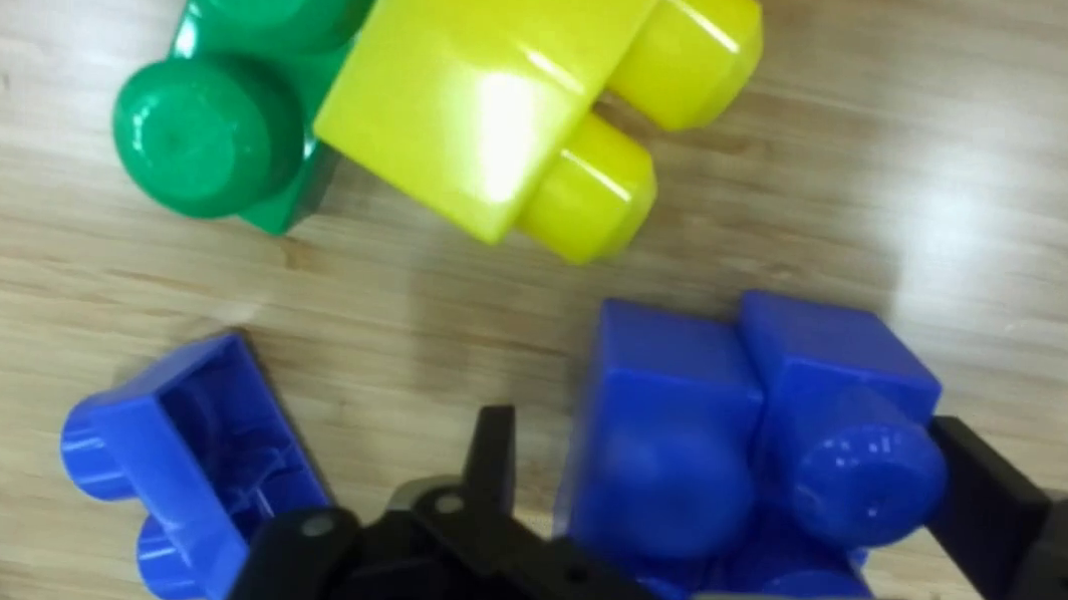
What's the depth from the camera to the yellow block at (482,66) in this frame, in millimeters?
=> Roughly 124mm.
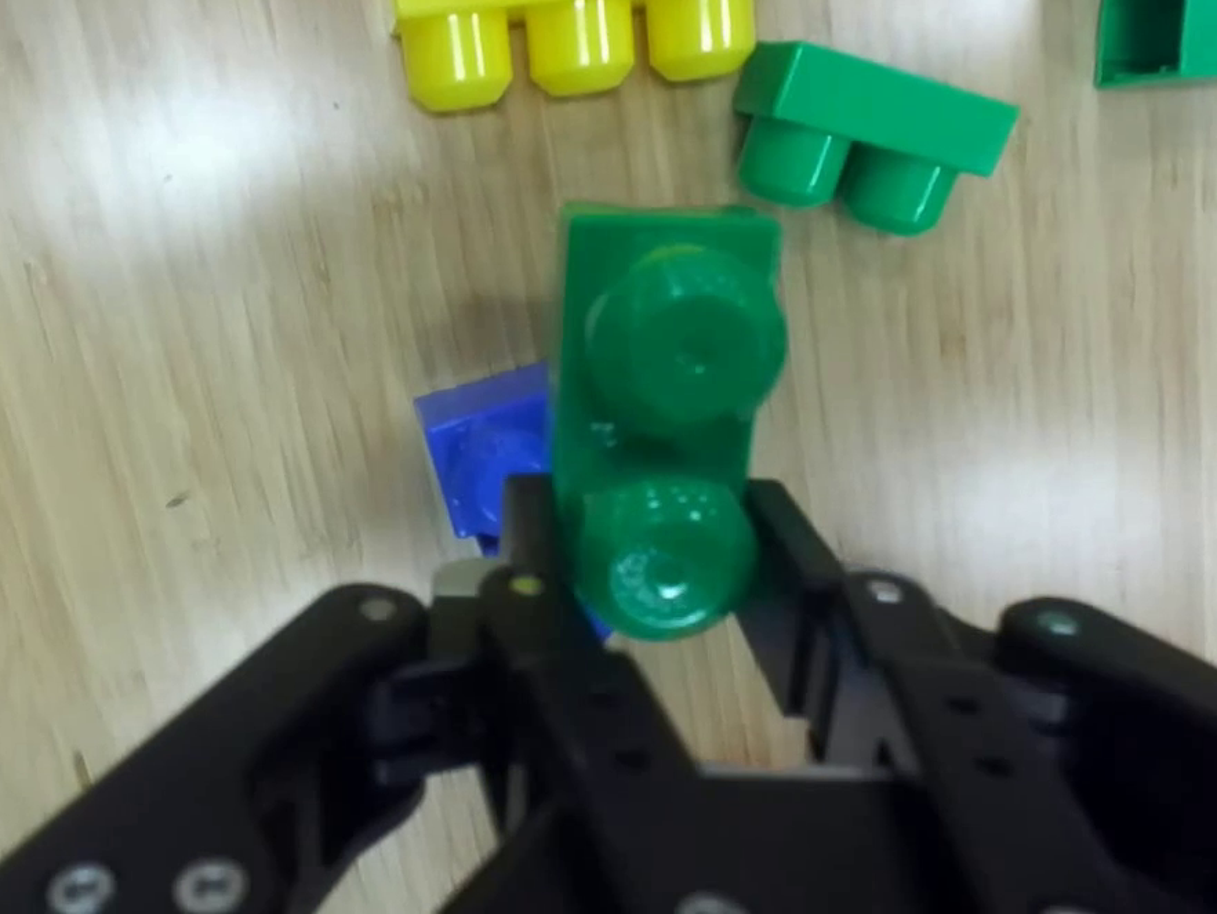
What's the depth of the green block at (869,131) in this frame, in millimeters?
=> Roughly 260mm.
